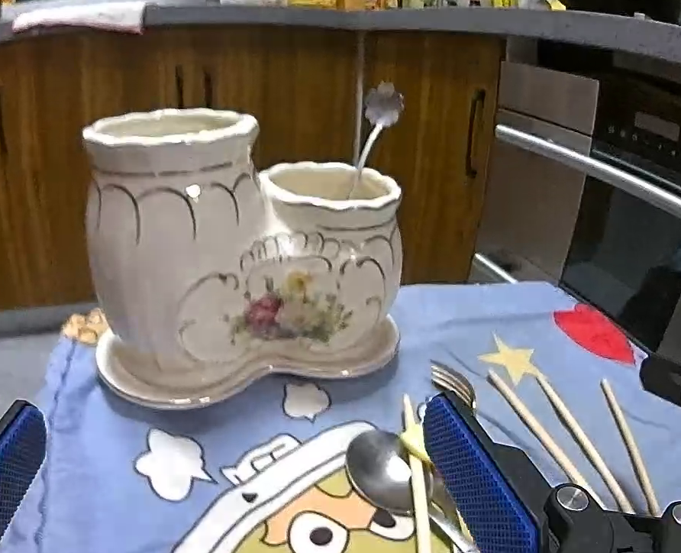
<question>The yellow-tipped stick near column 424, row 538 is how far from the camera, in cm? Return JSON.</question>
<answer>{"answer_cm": 18.7}</answer>
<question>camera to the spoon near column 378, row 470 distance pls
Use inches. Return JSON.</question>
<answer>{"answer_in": 8.6}</answer>
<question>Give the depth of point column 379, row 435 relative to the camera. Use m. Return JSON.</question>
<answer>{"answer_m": 0.240}</answer>
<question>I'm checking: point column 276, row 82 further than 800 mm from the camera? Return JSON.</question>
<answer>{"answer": true}</answer>
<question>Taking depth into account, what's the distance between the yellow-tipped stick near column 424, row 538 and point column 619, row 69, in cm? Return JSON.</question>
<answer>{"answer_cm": 59.4}</answer>
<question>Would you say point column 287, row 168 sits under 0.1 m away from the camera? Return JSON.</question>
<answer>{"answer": false}</answer>
